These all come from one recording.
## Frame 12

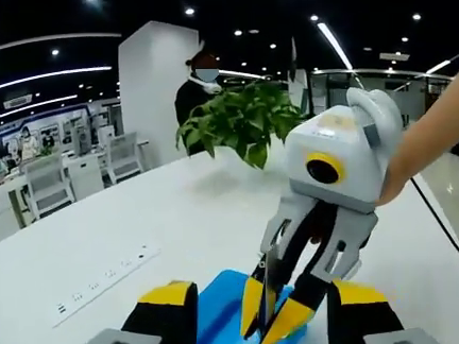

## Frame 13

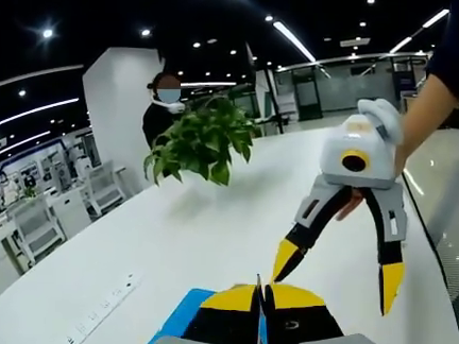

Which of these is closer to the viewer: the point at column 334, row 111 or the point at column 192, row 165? The point at column 192, row 165
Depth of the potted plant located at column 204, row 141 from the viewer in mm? About 651 millimetres
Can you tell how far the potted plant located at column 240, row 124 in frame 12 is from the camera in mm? About 630 millimetres
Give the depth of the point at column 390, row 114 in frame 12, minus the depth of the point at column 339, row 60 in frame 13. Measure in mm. -4740 millimetres
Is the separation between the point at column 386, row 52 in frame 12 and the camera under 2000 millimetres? No
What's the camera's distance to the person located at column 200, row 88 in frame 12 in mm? About 1520 millimetres
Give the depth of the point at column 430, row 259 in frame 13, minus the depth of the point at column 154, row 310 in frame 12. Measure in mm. 159 millimetres
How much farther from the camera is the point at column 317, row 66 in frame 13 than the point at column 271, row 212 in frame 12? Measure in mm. 4611 millimetres
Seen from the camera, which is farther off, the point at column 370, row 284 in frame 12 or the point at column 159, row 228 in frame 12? The point at column 159, row 228 in frame 12
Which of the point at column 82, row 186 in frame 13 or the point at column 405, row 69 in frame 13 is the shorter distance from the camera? The point at column 82, row 186 in frame 13
